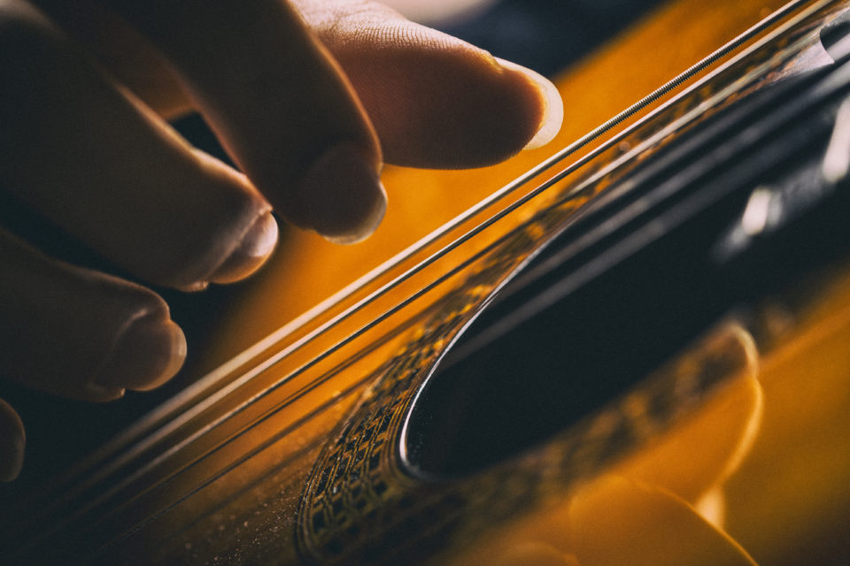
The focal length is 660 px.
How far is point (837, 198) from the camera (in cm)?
11.6
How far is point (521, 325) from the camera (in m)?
0.113
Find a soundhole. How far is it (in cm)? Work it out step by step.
Pixel: (554, 357)
Edge pixels: (400, 450), (706, 264)
Apparent size = sqrt((706 - 400)^2 + (450 - 264)^2) = 358 px
True size ≈ 6.0 cm
Depth = focal length * true size / apparent size = 660 * 6.0 / 358 = 11.1 cm
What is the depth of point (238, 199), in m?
0.083
